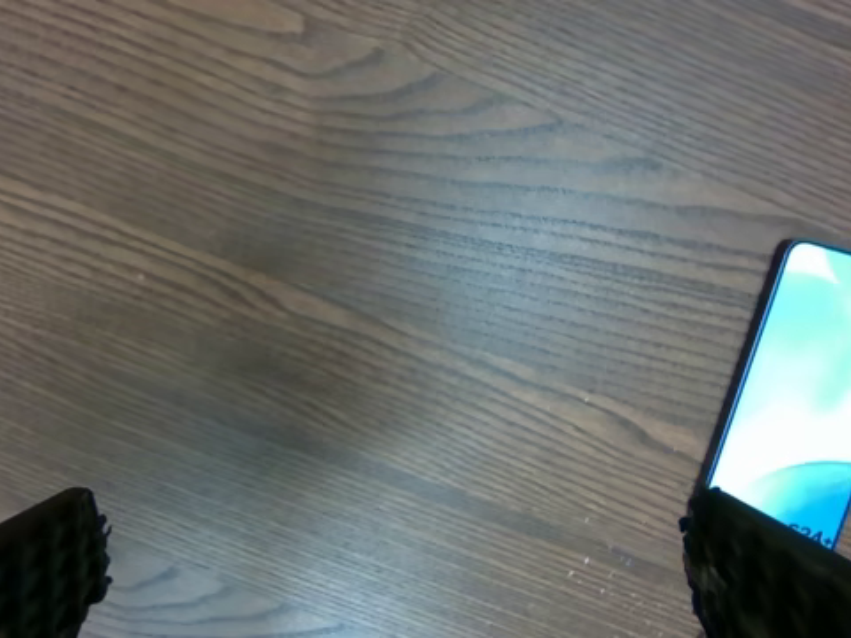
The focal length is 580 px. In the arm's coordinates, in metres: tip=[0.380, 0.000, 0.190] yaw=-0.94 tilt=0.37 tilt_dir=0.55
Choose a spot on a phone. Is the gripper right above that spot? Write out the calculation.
Phone: pixel (846, 300)
Where the gripper would land: (366, 353)
Gap right in the picture ≈ 0.238 m
Gap up in the picture ≈ 0.029 m
Picture right, in the arm's axes = (cos(yaw), sin(yaw)) = (cos(-0.94), sin(-0.94)) = (0.590, -0.808)
Picture up, in the arm's axes = (-sin(yaw), cos(yaw)) = (0.808, 0.590)
Move = gap right * picture right + gap up * picture up = 0.238 * (0.590, -0.808) + 0.029 * (0.808, 0.590) = (0.164, -0.175) m
New position = tip + move = (0.380, 0.000) + (0.164, -0.175) = (0.544, -0.175) m
Distance to move = sqrt(0.164^2 + (-0.175)^2) = 0.240 m
Lined up (within 0.02 m)? 0.240 >= 0.02, so no
